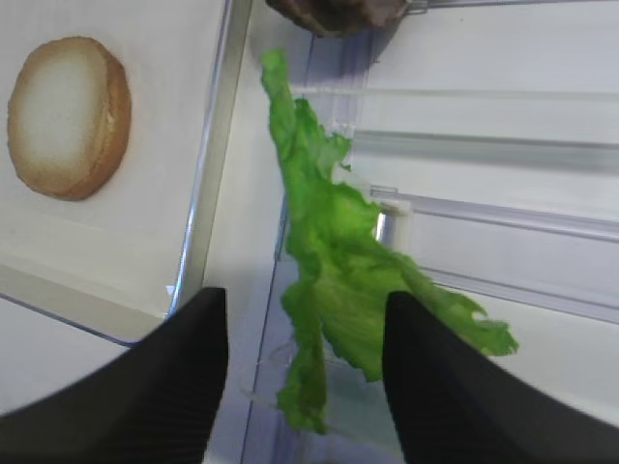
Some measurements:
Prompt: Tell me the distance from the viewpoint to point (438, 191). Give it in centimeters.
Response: 19.3 cm

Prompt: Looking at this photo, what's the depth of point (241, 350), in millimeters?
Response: 229 mm

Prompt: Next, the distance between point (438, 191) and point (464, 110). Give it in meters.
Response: 0.034 m

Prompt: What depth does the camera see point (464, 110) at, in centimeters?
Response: 19.2 cm

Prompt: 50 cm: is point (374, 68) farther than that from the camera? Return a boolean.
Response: false

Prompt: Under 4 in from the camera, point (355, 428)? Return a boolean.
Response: false

